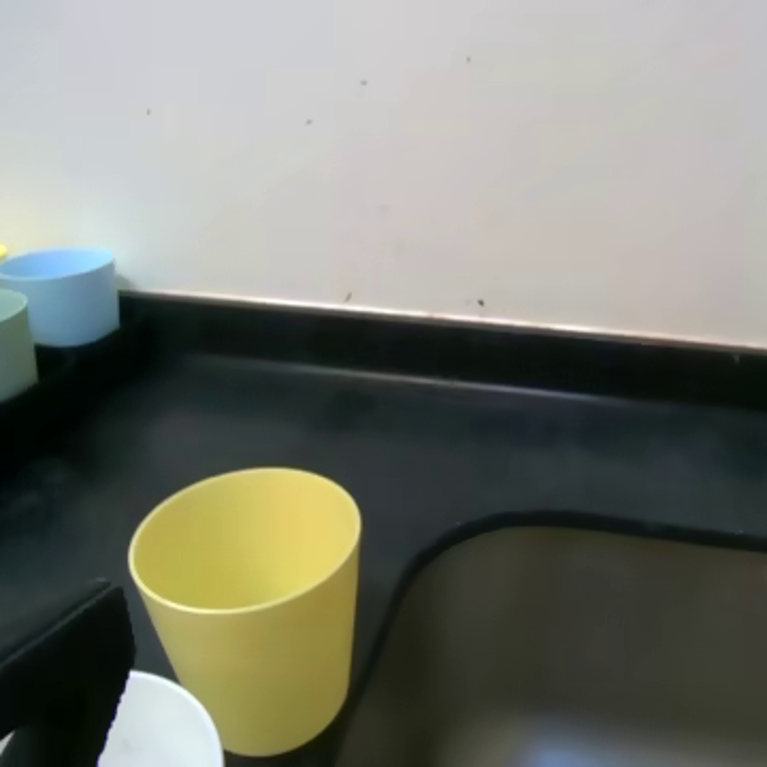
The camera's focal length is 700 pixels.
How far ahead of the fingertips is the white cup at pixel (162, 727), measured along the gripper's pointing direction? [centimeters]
4.2 cm
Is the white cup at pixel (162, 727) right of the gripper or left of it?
left
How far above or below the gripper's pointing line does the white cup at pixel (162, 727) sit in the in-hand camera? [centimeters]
8.8 cm down
